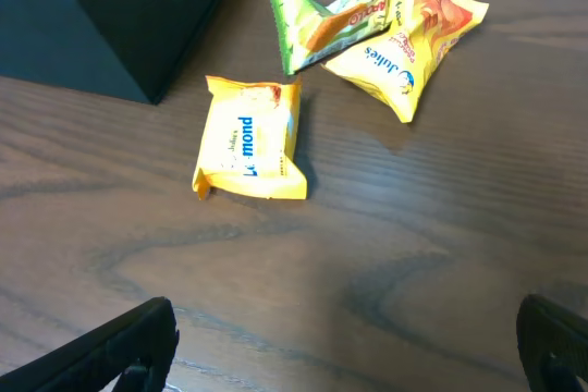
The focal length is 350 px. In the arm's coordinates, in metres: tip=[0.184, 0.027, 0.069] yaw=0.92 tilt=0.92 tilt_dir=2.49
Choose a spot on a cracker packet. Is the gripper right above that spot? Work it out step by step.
Cracker packet: at (320, 28)
Spot straight below the gripper: (341, 350)
Offset right in the picture: about -0.015 m
Offset up in the picture: about 0.187 m
Picture right, in the arm's axes = (cos(yaw), sin(yaw)) = (cos(0.92), sin(0.92)) = (0.606, 0.796)
Picture up, in the arm's axes = (-sin(yaw), cos(yaw)) = (-0.796, 0.606)
Move = offset right * picture right + offset up * picture up = -0.015 * (0.606, 0.796) + 0.187 * (-0.796, 0.606) = (-0.158, 0.101) m
New position = tip + move = (0.184, 0.027) + (-0.158, 0.101) = (0.026, 0.128) m
Length of the move = sqrt((-0.158)^2 + 0.101^2) = 0.188 m
Lined up (within 0.02 m)? 0.188 >= 0.02, so no
